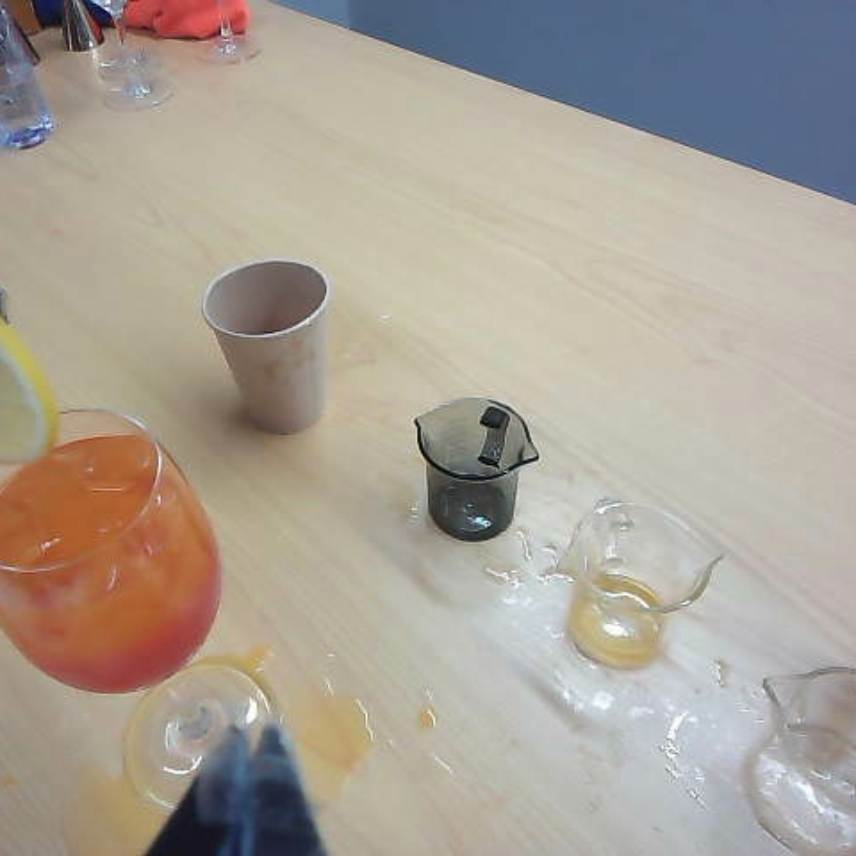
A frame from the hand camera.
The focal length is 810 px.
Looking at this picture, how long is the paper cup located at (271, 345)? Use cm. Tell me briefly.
Best guess, 10.7 centimetres.
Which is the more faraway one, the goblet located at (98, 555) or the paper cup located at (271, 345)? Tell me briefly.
The paper cup is deeper.
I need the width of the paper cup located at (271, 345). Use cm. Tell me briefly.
I'd estimate 6.3 centimetres.
